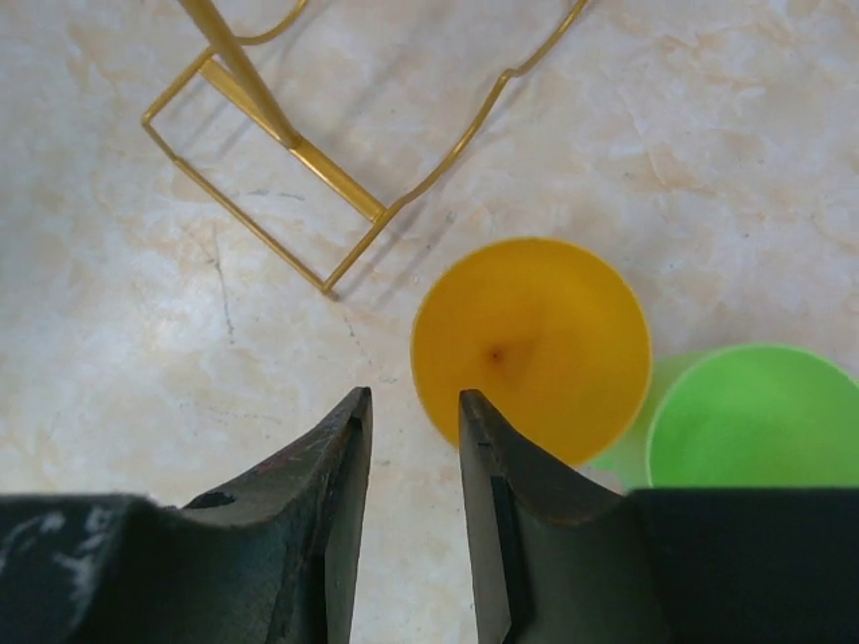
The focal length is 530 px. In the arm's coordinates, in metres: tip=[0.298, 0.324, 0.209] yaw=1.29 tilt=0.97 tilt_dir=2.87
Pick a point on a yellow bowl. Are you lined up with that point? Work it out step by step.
Yellow bowl: at (512, 302)
Spot straight below the gripper: (417, 394)
Error right in the picture ≈ 0.040 m
Error up in the picture ≈ 0.038 m
Picture right, in the arm's axes = (cos(yaw), sin(yaw)) = (cos(1.29), sin(1.29)) = (0.277, 0.961)
Picture up, in the arm's axes = (-sin(yaw), cos(yaw)) = (-0.961, 0.277)
Move = error right × picture right + error up × picture up = 0.040 × (0.277, 0.961) + 0.038 × (-0.961, 0.277) = (-0.025, 0.049) m
New position = tip + move = (0.298, 0.324) + (-0.025, 0.049) = (0.273, 0.373) m
Distance to move = √((-0.025)² + 0.049²) = 0.055 m
Lined up (within 0.02 m)? 0.055 ≥ 0.02, so no
